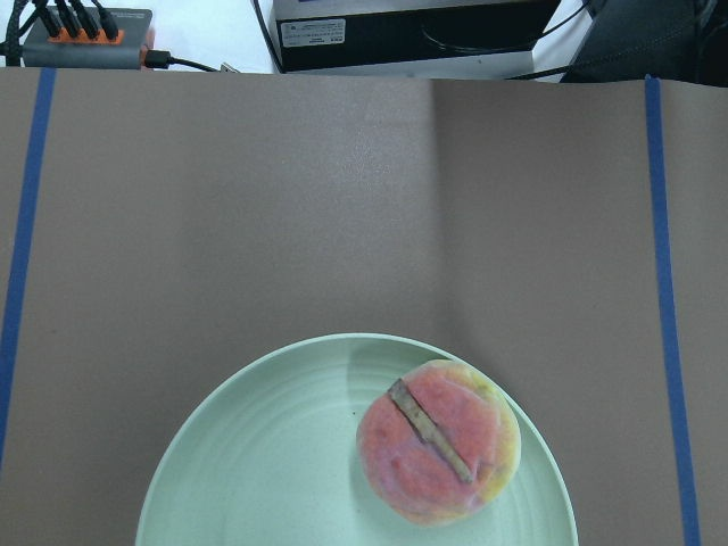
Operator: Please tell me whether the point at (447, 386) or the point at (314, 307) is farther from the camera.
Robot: point at (314, 307)
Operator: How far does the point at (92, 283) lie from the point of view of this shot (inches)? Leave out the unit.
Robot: 12.5
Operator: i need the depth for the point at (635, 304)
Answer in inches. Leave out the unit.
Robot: 13.2
